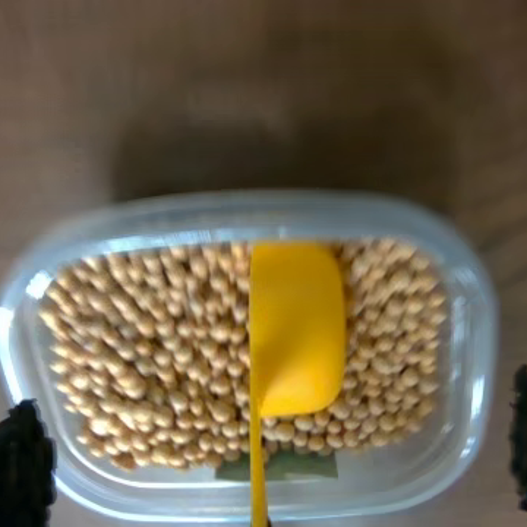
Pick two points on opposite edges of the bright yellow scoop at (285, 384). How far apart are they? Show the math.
Physical size ≈ 3.0 cm
Opposite edges: (249, 384), (340, 384)
Apparent size = 340 - 249 = 91 px
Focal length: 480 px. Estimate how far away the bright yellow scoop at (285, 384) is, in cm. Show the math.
Depth = focal length * physical size / apparent size = 480 * 3.0 / 91 = 15.8 cm
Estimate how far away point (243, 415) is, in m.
0.181
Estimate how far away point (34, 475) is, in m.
0.087
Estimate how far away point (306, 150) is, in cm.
20.1
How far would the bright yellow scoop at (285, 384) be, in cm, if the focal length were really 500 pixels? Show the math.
Depth = focal length * physical size / apparent size = 500 * 3.0 / 91 = 16.5 cm
